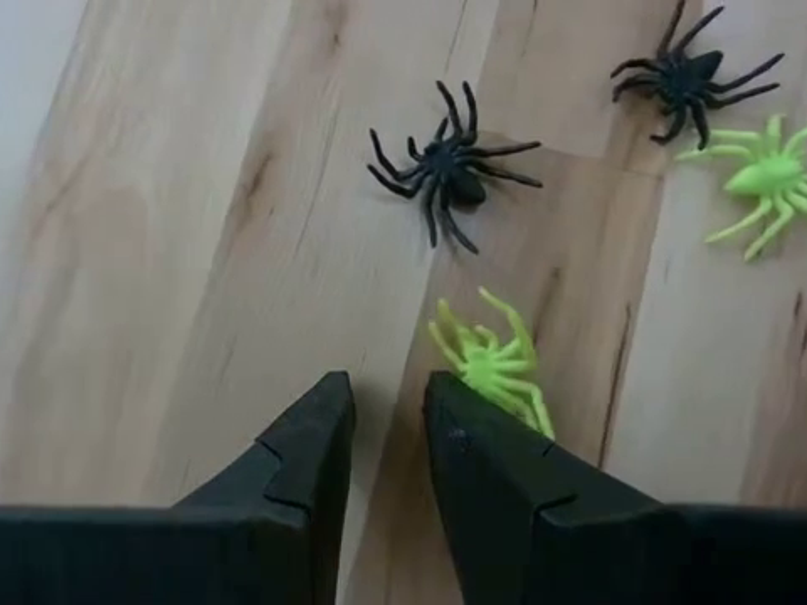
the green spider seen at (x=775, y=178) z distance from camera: 108 mm
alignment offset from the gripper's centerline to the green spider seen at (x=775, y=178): Right: 76 mm / up: 43 mm
